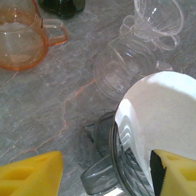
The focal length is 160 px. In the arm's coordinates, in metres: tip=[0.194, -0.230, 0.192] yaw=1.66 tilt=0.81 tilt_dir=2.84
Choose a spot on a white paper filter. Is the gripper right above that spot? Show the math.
White paper filter: pixel (171, 111)
Spot straight below the gripper: (66, 150)
Gap right in the picture: about 0.071 m
Gap up in the picture: about 0.036 m
Picture right, in the arm's axes = (cos(yaw), sin(yaw)) = (cos(1.66), sin(1.66)) = (-0.089, 0.996)
Picture up, in the arm's axes = (-sin(yaw), cos(yaw)) = (-0.996, -0.089)
Move = gap right * picture right + gap up * picture up = 0.071 * (-0.089, 0.996) + 0.036 * (-0.996, -0.089) = (-0.042, 0.068) m
Goal = tip + move = (0.194, -0.230) + (-0.042, 0.068) = (0.152, -0.162) m
Distance to move = sqrt((-0.042)^2 + 0.068^2) = 0.080 m
Lined up (within 0.02 m)? 0.080 >= 0.02, so no
